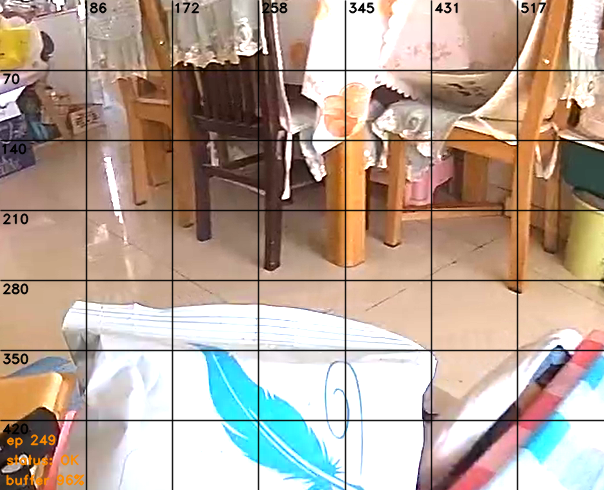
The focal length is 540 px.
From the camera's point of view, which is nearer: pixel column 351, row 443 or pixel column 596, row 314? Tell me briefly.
Going with pixel column 351, row 443.

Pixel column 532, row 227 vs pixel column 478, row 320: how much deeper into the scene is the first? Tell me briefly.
The gap is 0.49 metres.

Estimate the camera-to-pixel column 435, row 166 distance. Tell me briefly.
Roughly 1.88 metres from the viewpoint.

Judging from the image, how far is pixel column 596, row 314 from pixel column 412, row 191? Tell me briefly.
approx 0.74 metres

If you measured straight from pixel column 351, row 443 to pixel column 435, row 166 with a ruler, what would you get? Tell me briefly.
1.86 metres

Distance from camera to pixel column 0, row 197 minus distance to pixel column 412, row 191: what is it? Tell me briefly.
Roughly 0.53 metres farther from the camera.

